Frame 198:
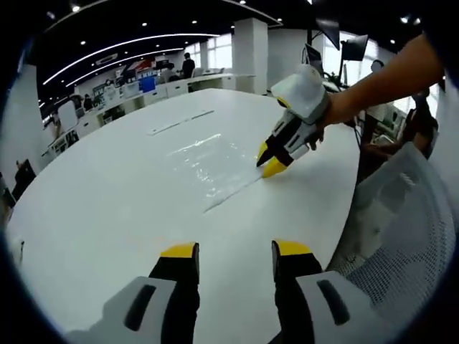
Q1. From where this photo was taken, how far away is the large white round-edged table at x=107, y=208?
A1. 22.4 centimeters

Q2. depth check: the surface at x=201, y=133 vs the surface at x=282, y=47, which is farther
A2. The surface at x=282, y=47

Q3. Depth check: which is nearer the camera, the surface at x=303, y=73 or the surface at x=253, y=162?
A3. The surface at x=303, y=73

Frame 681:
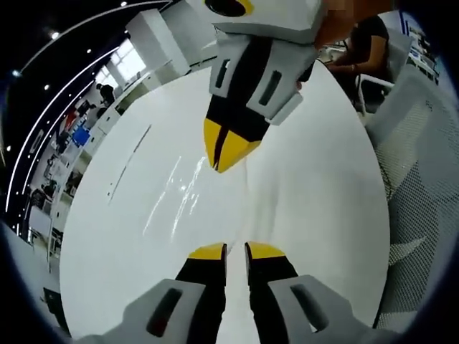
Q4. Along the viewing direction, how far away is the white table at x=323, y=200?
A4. 16.4 centimeters

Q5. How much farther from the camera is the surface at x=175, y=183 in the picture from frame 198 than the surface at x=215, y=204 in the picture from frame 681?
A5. 6.7 centimeters

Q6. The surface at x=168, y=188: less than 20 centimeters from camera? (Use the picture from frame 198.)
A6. Nope

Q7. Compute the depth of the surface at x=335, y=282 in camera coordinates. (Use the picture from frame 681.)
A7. 10.6 centimeters

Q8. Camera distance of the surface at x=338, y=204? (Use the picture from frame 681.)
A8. 15.3 centimeters

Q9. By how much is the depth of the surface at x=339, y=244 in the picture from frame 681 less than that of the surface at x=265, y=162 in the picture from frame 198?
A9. 17.0 centimeters

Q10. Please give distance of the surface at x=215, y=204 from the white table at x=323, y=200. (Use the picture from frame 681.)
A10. 14.6 centimeters

